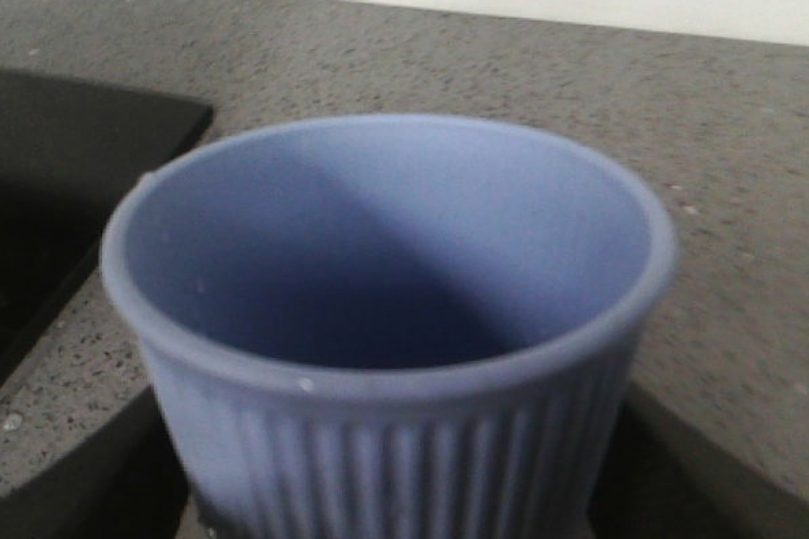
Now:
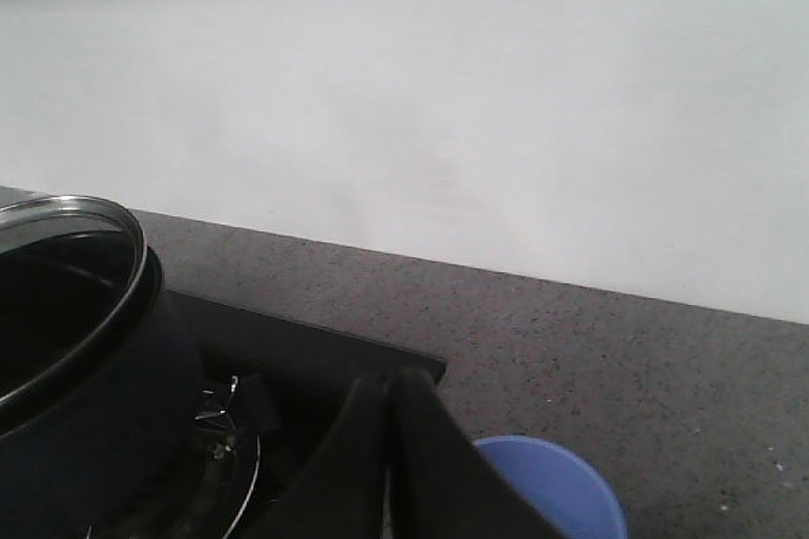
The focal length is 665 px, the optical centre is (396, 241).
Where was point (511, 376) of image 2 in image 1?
hidden
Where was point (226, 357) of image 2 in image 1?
out of view
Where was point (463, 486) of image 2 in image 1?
on the gripper
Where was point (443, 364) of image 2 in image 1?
[211, 111]
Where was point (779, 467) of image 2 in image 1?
[690, 210]
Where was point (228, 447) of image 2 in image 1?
out of view
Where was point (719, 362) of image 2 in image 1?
[602, 87]
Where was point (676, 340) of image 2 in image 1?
[544, 65]
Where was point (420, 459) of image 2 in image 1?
on the gripper
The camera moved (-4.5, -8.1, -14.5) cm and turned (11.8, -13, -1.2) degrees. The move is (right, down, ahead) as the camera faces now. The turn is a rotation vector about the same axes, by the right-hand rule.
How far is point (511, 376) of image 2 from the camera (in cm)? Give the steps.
In image 1: hidden, so can't triangulate
Estimated depth ≈ 44.6 cm
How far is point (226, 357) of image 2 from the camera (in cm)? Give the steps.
In image 1: out of view, so can't triangulate
Estimated depth ≈ 51.8 cm
